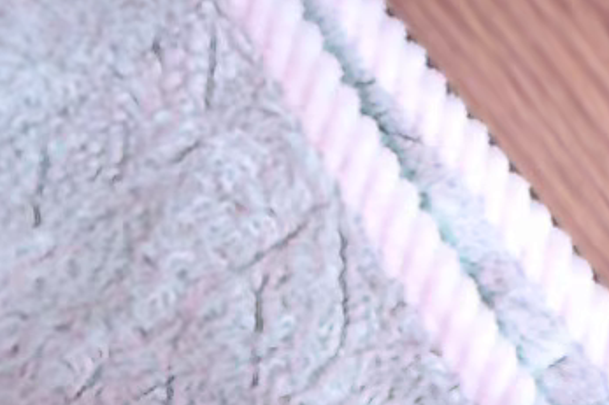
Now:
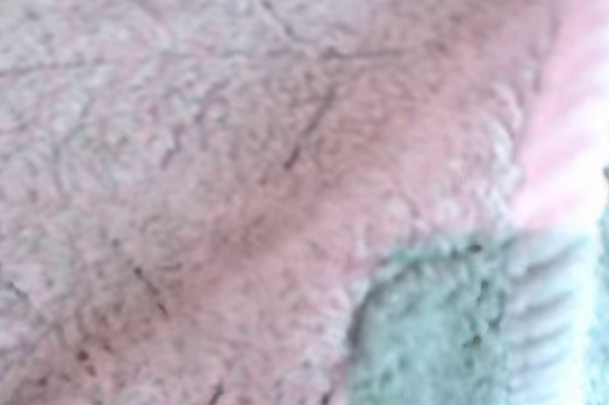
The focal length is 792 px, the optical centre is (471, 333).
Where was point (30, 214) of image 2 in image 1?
out of view
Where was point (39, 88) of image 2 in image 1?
out of view
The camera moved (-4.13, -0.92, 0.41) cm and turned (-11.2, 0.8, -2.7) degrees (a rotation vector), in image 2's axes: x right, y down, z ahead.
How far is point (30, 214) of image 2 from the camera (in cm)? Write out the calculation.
In image 1: out of view, so can't triangulate
Depth ≈ 12.8 cm
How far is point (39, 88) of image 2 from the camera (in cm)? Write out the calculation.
In image 1: out of view, so can't triangulate
Depth ≈ 12.9 cm
